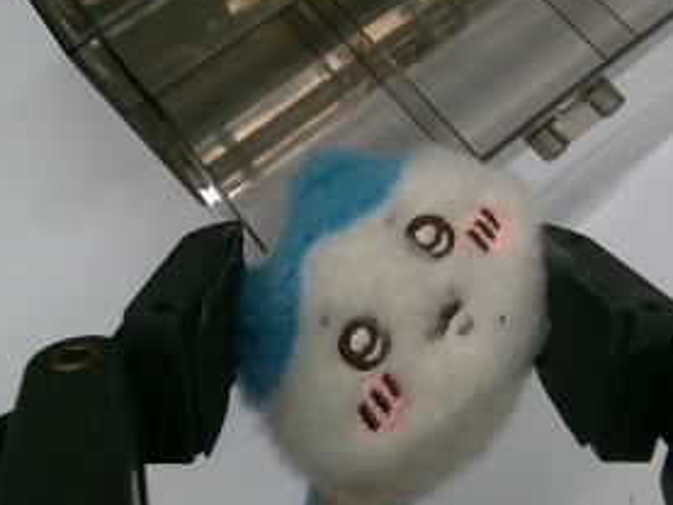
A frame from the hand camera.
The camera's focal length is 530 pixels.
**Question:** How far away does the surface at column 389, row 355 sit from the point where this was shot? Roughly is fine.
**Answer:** approximately 7 centimetres

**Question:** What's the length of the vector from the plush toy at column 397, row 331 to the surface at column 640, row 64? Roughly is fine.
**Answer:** approximately 22 centimetres

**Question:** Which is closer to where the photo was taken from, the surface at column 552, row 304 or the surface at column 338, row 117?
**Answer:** the surface at column 552, row 304

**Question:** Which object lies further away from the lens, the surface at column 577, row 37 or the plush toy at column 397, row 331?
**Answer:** the surface at column 577, row 37

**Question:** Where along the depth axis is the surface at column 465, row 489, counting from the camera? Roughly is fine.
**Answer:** approximately 19 centimetres

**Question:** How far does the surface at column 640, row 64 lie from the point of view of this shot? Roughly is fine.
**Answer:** approximately 23 centimetres

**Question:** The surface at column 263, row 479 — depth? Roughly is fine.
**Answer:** approximately 19 centimetres

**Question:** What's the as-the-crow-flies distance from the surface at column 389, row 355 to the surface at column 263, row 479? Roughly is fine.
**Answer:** approximately 14 centimetres

